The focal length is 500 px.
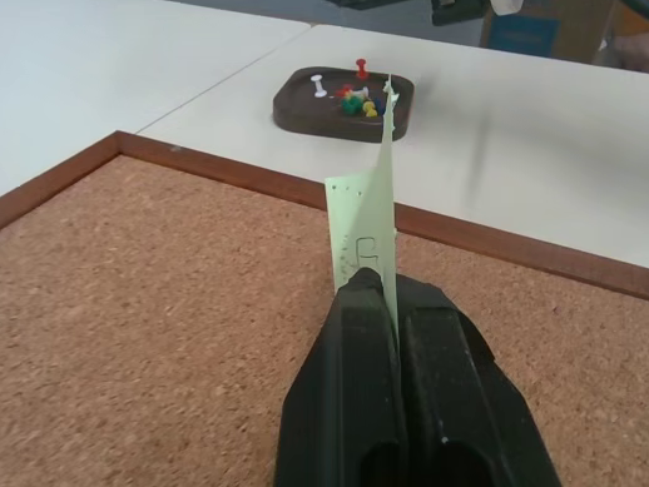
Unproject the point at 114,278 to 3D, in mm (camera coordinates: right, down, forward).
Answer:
(-78, 13, 187)

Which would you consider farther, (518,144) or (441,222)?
(518,144)

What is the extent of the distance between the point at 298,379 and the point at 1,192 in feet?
0.804

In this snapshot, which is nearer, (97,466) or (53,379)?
(97,466)

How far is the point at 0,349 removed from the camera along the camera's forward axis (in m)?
0.160

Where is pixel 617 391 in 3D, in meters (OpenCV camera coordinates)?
(0.093, 0.047, 0.151)

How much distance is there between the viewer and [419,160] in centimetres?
28.7

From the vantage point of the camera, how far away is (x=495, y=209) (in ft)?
0.797

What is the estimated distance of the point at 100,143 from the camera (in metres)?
0.271

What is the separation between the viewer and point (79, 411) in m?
0.143

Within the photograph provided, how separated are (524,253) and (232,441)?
0.137 metres

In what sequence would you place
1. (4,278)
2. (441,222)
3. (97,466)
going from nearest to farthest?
(97,466)
(4,278)
(441,222)

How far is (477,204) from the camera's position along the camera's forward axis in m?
0.246

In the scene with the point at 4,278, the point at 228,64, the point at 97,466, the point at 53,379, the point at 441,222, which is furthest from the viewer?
the point at 228,64

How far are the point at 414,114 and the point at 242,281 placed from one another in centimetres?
20.5

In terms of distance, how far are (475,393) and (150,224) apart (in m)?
0.183

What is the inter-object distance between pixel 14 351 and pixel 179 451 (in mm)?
69

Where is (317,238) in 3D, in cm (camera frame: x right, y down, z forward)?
(-0.3, -0.2, 21.0)

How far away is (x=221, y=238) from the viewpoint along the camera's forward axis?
0.208 metres

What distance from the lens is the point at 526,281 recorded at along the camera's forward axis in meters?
0.192

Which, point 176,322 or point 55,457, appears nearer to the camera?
point 55,457

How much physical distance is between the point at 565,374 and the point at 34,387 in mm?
165

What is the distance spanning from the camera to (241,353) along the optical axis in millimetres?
161
